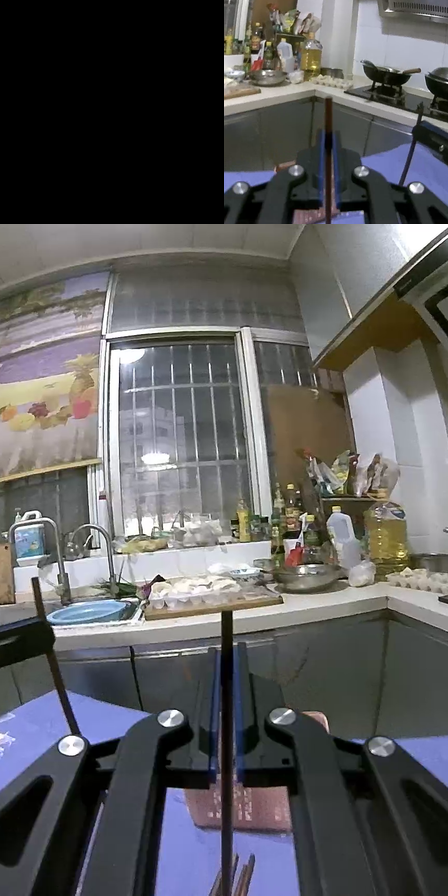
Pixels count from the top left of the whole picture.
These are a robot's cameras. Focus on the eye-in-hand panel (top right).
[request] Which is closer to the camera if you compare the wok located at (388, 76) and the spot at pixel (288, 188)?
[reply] It's the spot at pixel (288, 188).
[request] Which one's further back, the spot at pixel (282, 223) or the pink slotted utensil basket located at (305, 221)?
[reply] The pink slotted utensil basket located at (305, 221) is further away.
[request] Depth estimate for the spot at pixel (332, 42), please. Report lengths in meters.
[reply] I'd say 1.38 m.
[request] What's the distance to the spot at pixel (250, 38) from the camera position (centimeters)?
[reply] That's 115 cm.
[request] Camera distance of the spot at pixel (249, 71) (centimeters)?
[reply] Close to 97 cm.
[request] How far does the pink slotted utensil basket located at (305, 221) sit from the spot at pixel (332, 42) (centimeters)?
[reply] It's about 134 cm.
